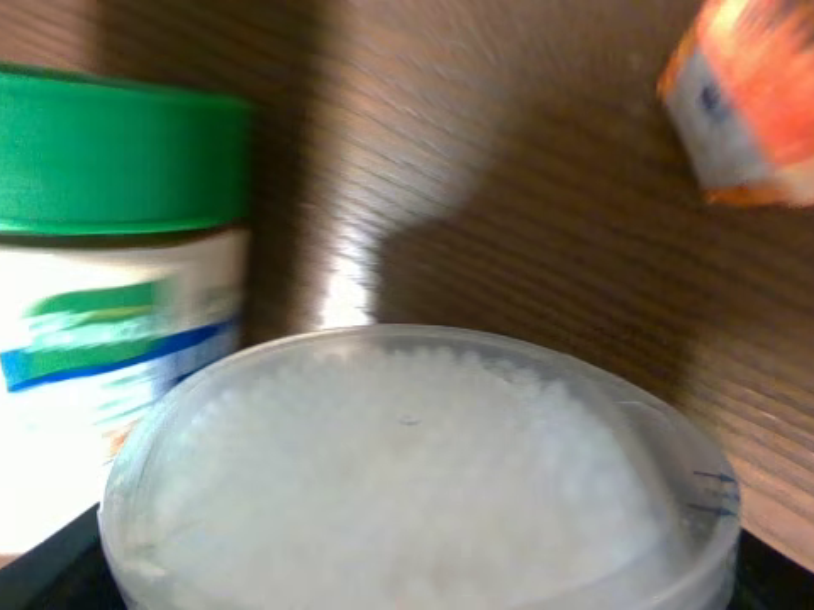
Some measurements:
### From the camera's view, is the jar at (50, 236) positioned to the right of the gripper?
No.

### Would getting the small orange packet at (799, 78) to the jar at (50, 236) involve moving it closer to the camera or farther from the camera?
farther

### Should the small orange packet at (799, 78) be moved right or left so that it lands in the horizontal middle of the photo?
left

### Regarding the picture, is the jar at (50, 236) down or up from the small orange packet at (799, 78)?
down

